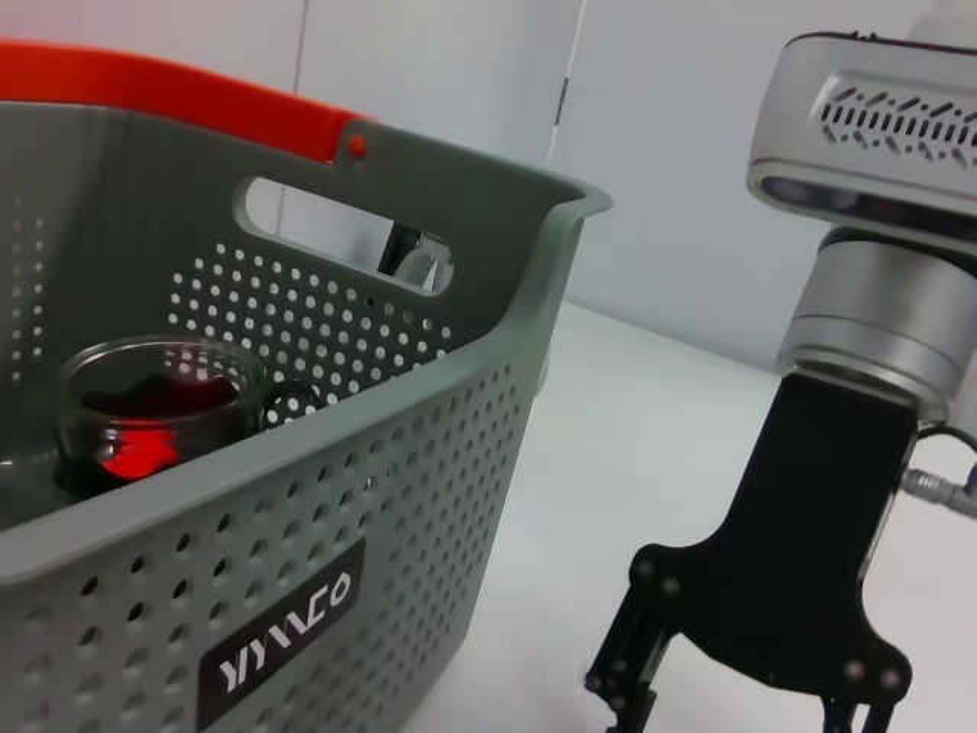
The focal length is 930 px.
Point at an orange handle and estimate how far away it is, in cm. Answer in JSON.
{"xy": [38, 72], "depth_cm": 38.6}
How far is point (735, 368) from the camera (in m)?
0.82
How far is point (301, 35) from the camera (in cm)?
53.3
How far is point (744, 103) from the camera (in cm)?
81.0
